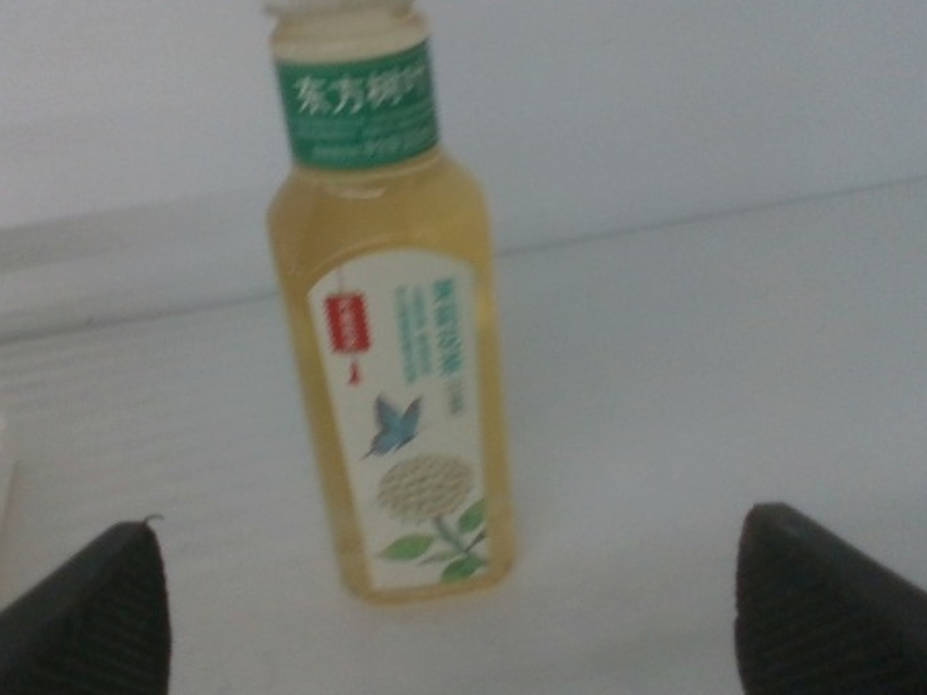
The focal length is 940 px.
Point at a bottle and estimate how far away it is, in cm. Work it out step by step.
Pixel: (379, 228)
Opposite edges: (283, 295), (491, 259)
Apparent size = √((491 - 283)² + (295 - 259)²) = 211 px
Actual size ≈ 5.5 cm
Depth = focal length · actual size / apparent size = 940 · 5.5 / 211 = 24.5 cm
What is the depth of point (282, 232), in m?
0.240
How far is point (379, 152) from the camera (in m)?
0.224
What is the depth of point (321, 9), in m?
0.208
